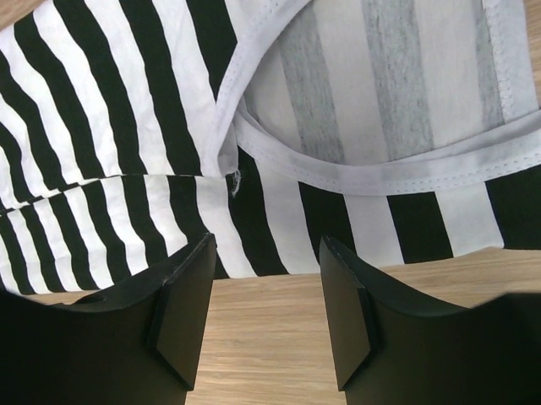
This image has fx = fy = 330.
the striped cloth at 112,88 z-depth: 0.191 metres.
gripper lateral delta to the striped cloth at 112,88: Left 0.090 metres.
